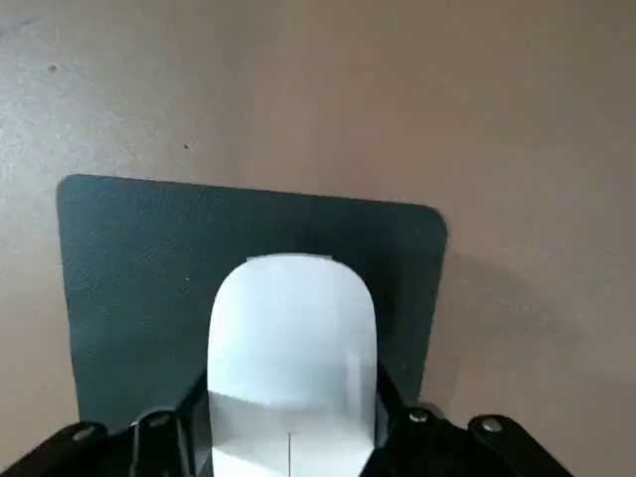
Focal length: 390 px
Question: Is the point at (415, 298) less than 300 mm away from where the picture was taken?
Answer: yes

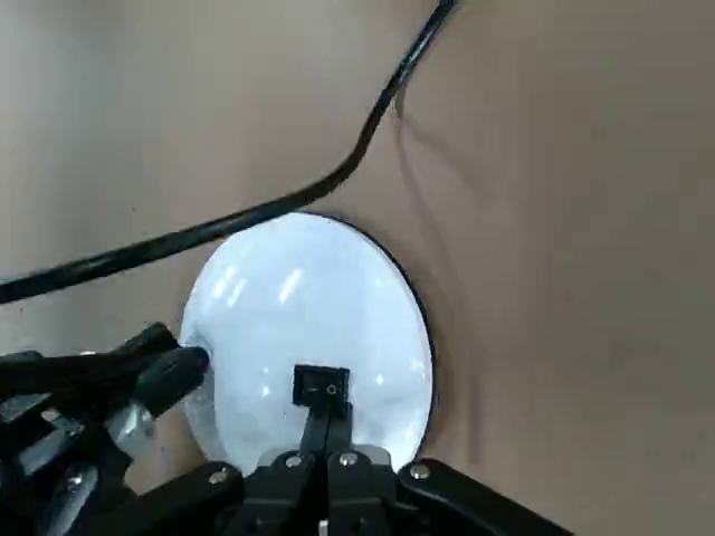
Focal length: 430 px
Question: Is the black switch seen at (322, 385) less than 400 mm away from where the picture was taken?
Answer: yes

